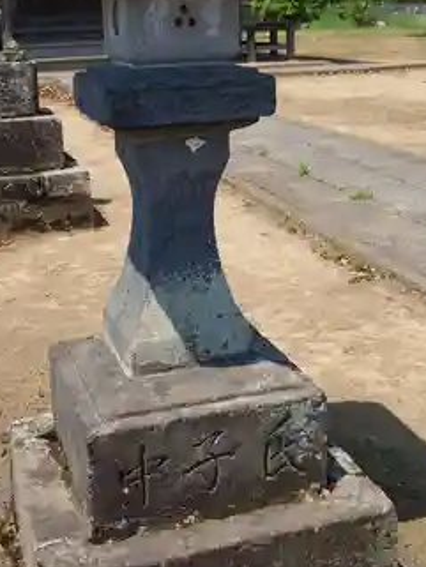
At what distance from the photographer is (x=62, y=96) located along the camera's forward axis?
43.9 ft

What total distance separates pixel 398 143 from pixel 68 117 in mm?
4721

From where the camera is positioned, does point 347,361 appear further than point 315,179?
No

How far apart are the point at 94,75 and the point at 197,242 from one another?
59cm

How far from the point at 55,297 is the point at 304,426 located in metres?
2.95

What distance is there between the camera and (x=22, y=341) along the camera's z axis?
4.69 m

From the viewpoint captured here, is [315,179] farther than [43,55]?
No

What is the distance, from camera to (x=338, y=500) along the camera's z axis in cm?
270

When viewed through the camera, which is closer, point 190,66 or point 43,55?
point 190,66

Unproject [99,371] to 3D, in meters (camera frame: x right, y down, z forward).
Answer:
(-0.35, 0.27, 2.75)

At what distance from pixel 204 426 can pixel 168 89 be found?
956 mm

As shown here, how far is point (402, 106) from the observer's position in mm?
12627

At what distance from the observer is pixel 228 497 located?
264 cm

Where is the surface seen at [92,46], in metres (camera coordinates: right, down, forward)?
(-2.24, -4.41, 16.01)

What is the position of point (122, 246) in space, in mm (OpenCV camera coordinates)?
(-647, -272, 6318)

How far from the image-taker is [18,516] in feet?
9.75

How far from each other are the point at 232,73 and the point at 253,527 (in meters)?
1.28

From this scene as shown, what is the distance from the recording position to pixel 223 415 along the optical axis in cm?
257

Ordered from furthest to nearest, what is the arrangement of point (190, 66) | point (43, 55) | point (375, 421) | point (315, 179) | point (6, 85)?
point (43, 55)
point (315, 179)
point (6, 85)
point (375, 421)
point (190, 66)

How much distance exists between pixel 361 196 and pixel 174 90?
16.9 feet

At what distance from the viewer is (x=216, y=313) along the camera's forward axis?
2.74 meters

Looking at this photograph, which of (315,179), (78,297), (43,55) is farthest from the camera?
(43,55)

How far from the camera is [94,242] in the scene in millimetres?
6401
